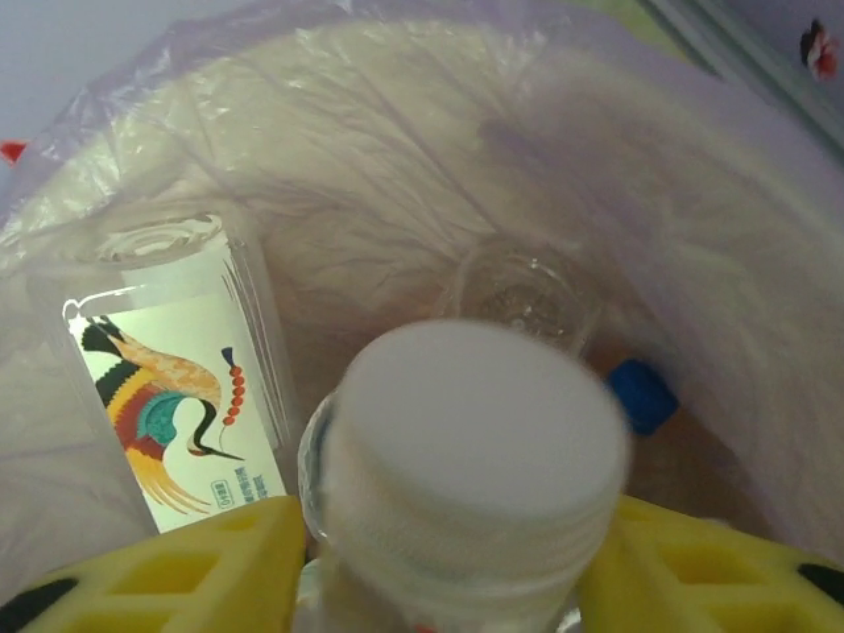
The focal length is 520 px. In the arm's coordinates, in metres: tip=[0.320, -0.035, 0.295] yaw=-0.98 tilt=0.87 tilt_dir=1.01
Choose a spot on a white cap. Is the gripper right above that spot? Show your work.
White cap: pixel (476, 449)
Spot straight below the gripper: (435, 518)
Gap right in the image ≈ 0.016 m
Gap up in the image ≈ 0.010 m
Image right, in the arm's axes = (cos(yaw), sin(yaw)) = (cos(-0.98), sin(-0.98)) = (0.557, -0.830)
Image up, in the arm's axes = (-sin(yaw), cos(yaw)) = (0.830, 0.557)
Move = gap right × image right + gap up × image up = 0.016 × (0.557, -0.830) + 0.010 × (0.830, 0.557) = (0.017, -0.008) m
Target = tip + move = (0.320, -0.035) + (0.017, -0.008) = (0.337, -0.043) m
Length of the move = √(0.017² + (-0.008)²) = 0.019 m
Lined up (within 0.02 m)? 0.019 < 0.02, so yes
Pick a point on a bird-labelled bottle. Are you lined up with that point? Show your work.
Bird-labelled bottle: pixel (150, 300)
Spot straight below the gripper: (435, 518)
Gap right in the image ≈ -0.079 m
Gap up in the image ≈ 0.055 m
Image right, in the arm's axes = (cos(yaw), sin(yaw)) = (cos(-0.98), sin(-0.98)) = (0.557, -0.830)
Image up, in the arm's axes = (-sin(yaw), cos(yaw)) = (0.830, 0.557)
Move = gap right × image right + gap up × image up = -0.079 × (0.557, -0.830) + 0.055 × (0.830, 0.557) = (0.002, 0.096) m
Target = tip + move = (0.320, -0.035) + (0.002, 0.096) = (0.322, 0.061) m
Length of the move = √(0.002² + 0.096²) = 0.096 m
Lined up (within 0.02 m)? 0.096 ≥ 0.02, so no
